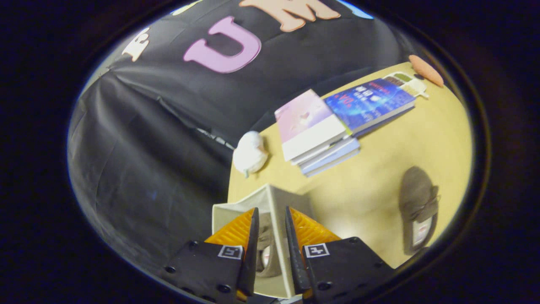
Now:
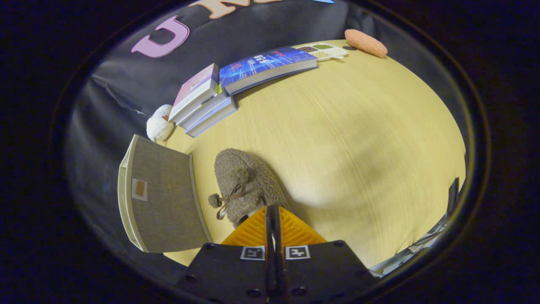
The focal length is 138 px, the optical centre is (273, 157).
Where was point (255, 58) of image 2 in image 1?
[359, 91]
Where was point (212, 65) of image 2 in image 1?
[311, 92]
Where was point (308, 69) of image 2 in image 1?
[410, 109]
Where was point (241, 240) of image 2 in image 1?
on the gripper
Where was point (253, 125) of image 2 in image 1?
[384, 172]
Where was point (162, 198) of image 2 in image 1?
hidden
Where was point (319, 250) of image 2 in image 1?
on the gripper
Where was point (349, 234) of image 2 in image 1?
out of view
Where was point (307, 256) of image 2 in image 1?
on the gripper
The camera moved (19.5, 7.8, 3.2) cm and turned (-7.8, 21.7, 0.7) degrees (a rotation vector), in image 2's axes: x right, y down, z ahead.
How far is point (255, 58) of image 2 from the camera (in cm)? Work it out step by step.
Match in image 1: (359, 91)
Lens distortion: too large to triangulate
Depth by eye ≈ 34.3 cm
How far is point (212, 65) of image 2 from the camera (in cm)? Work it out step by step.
Match in image 1: (311, 92)
Lens distortion: too large to triangulate
Depth by eye ≈ 36.7 cm
